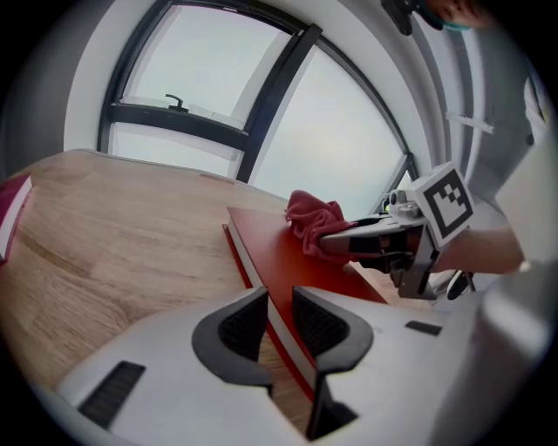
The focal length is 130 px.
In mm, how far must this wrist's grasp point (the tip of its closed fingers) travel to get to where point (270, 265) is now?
33

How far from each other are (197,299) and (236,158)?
2.537 feet

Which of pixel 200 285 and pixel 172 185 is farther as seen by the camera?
pixel 172 185

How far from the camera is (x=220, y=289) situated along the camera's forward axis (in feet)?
0.402

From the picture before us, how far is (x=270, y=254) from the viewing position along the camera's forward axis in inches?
5.87

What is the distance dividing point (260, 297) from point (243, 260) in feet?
0.227

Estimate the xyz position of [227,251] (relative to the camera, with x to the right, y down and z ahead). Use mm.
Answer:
(-70, 40, 174)

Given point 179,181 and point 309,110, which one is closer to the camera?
point 179,181

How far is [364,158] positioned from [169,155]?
1493 millimetres

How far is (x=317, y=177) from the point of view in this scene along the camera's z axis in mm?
989

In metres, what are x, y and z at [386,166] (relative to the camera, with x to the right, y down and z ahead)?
(1.207, -0.625, 1.158)

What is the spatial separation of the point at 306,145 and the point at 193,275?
3.171 ft

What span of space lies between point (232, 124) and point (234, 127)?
0.040m

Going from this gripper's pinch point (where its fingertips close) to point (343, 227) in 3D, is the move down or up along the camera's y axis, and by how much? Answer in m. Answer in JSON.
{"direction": "up", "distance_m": 0.047}

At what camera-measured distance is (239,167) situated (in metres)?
0.701

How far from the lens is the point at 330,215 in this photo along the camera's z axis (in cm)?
16.8

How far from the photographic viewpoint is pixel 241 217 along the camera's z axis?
0.625 ft

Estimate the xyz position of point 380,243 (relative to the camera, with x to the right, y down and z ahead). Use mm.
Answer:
(113, 23, 123)

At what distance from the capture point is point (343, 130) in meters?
0.825

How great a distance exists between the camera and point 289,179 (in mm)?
936

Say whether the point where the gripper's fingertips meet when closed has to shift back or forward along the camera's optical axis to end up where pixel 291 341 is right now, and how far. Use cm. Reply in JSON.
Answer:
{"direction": "back", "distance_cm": 1.8}

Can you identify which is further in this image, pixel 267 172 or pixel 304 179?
pixel 304 179

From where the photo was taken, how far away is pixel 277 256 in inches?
5.91

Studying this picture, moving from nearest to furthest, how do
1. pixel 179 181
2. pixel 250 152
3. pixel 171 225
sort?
1. pixel 171 225
2. pixel 179 181
3. pixel 250 152

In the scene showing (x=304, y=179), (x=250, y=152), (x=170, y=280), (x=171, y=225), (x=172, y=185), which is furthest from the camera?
(x=304, y=179)

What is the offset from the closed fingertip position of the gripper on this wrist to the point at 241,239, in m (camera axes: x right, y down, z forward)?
(-0.052, -0.033, 0.042)

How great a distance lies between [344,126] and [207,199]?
3.607ft
